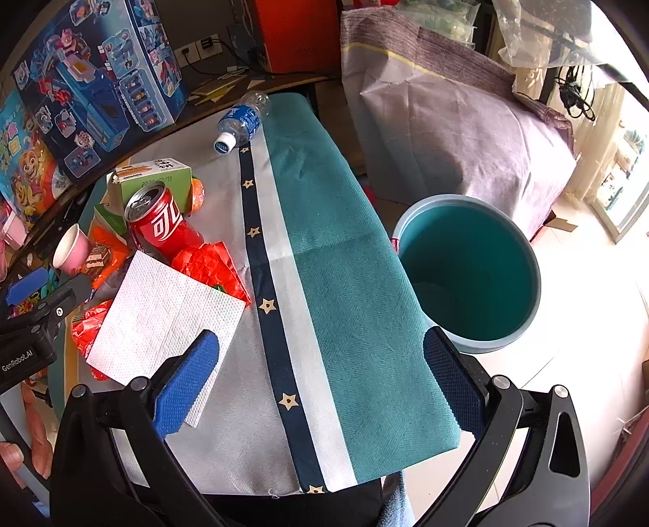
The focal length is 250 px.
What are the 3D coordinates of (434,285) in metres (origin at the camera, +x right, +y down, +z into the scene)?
(0.249, 0.054, 0.507)

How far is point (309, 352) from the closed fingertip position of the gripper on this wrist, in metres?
0.08

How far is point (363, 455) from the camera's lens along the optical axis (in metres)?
0.16

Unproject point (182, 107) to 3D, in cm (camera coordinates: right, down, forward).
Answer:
(-38.9, -43.3, 52.4)

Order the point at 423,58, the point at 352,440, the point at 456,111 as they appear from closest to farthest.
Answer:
the point at 352,440, the point at 456,111, the point at 423,58

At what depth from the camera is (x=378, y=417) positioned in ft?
0.57

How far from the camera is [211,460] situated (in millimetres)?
158

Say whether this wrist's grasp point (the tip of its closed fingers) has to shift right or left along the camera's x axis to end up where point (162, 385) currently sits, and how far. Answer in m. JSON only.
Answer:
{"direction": "left", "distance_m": 0.054}

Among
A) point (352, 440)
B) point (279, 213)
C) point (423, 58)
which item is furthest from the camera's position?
point (423, 58)

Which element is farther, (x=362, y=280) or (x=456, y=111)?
(x=456, y=111)

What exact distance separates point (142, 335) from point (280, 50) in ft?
2.17

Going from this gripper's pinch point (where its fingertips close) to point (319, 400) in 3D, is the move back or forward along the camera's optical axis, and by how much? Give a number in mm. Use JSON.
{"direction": "forward", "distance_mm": 54}

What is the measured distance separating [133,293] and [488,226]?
48.5 cm

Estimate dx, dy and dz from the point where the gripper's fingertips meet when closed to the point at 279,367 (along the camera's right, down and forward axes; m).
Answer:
(-0.036, 0.054, 0.067)

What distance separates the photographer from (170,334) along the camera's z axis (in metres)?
0.20

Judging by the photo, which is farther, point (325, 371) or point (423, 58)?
point (423, 58)

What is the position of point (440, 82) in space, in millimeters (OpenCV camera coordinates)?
(287, -431, 432)

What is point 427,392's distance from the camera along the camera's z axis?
0.591 ft

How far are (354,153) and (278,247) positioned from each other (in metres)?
0.58

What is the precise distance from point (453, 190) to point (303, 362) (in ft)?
1.15

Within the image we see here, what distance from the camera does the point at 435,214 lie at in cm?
35.0

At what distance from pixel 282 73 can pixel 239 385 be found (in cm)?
67.9

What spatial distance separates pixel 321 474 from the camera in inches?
6.01

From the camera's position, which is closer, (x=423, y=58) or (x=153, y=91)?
(x=153, y=91)

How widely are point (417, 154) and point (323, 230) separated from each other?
0.28 meters

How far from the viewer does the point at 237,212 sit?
294 millimetres

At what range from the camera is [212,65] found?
2.108 ft
